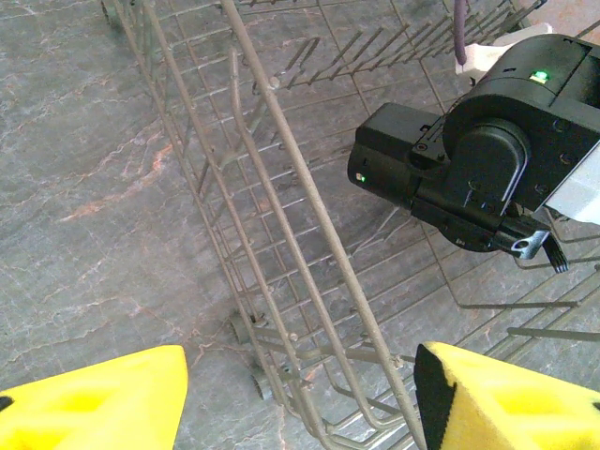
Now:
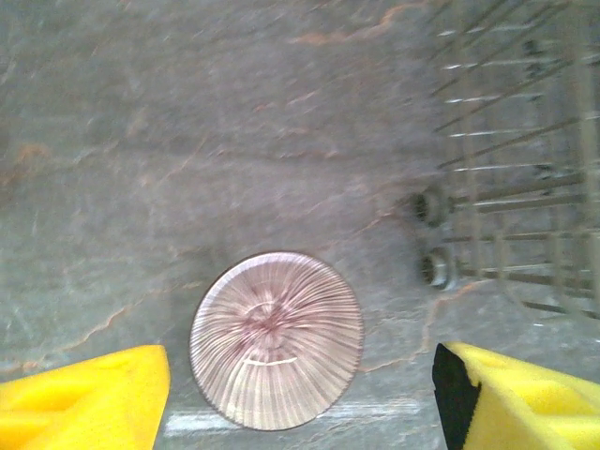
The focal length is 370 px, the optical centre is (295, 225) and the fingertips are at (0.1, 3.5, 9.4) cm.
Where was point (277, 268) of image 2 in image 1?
out of view
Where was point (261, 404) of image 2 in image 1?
out of view
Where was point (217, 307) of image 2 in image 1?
out of view
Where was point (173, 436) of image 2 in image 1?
out of view
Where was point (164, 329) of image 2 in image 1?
out of view
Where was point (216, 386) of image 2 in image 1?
out of view
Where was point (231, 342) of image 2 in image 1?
out of view
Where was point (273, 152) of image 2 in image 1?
[75, 334]
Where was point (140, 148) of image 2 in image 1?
out of view
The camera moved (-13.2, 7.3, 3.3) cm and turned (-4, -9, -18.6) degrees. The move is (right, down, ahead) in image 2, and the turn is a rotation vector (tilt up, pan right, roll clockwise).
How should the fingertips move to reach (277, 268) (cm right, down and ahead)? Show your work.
In image 1: out of view, so can't triangulate
Depth by eye ≈ 25.8 cm
Right of the camera = (x − centre x) × depth ÷ focal length = (277 − 295) × 25.8 ÷ 370 = -1.3 cm
Down from the camera = (y − centre y) × depth ÷ focal length = (268 − 225) × 25.8 ÷ 370 = 3.0 cm
Offset = (right, down, depth) − fingertips = (-1.3, 3.0, 25.8) − (0.1, 3.5, 9.4) = (-1.4, -0.5, 16.4) cm
Between the fingers? no
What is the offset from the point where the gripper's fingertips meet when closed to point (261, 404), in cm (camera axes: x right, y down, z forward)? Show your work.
In image 1: out of view, so can't triangulate
Depth by eye ≈ 24.5 cm
Right of the camera = (x − centre x) × depth ÷ focal length = (261 − 295) × 24.5 ÷ 370 = -2.3 cm
Down from the camera = (y − centre y) × depth ÷ focal length = (404 − 225) × 24.5 ÷ 370 = 11.9 cm
Offset = (right, down, depth) − fingertips = (-2.3, 11.9, 24.5) − (0.1, 3.5, 9.4) = (-2.4, 8.4, 15.1) cm
Between the fingers? no
